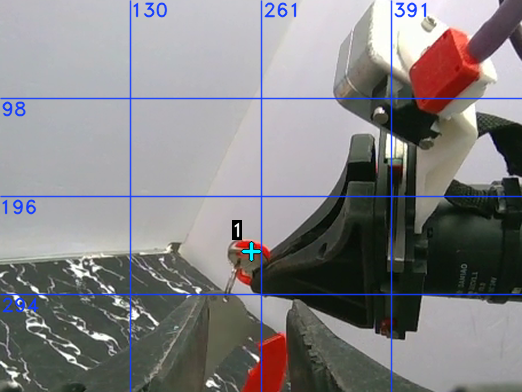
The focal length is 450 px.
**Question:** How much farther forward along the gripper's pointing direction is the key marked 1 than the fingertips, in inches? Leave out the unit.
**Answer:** 3.7

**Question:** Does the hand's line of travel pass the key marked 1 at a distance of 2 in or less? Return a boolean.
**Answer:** false

